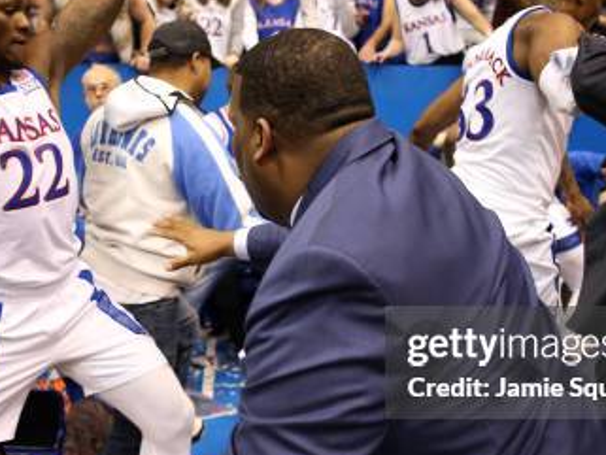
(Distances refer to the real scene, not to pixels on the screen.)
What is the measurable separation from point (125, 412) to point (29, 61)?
3.88ft

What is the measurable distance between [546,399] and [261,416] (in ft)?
1.43

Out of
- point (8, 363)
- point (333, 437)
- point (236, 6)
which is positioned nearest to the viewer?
point (333, 437)

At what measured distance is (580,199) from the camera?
14.6 feet

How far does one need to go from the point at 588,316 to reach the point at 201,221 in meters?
1.33

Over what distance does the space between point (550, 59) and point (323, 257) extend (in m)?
2.01

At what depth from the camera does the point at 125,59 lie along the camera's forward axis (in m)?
6.89

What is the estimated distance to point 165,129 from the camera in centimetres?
326

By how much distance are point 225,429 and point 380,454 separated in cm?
358

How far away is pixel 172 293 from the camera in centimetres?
345

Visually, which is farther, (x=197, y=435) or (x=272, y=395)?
(x=197, y=435)

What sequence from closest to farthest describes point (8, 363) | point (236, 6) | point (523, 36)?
point (8, 363) < point (523, 36) < point (236, 6)

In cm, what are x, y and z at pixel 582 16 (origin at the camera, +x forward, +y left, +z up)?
(334, -97, 73)

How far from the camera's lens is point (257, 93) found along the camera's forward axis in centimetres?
150

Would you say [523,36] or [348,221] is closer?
[348,221]

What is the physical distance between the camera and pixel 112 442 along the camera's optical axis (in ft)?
10.8

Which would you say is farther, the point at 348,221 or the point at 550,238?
the point at 550,238

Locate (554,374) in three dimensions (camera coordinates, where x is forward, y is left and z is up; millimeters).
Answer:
(1473, -385, -226)

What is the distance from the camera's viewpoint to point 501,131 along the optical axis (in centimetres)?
347

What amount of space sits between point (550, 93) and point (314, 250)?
195 centimetres

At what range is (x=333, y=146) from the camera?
148 centimetres

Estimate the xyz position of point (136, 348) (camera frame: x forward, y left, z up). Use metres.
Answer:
(2.88, 0.50, -0.37)

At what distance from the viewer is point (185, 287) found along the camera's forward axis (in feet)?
11.8
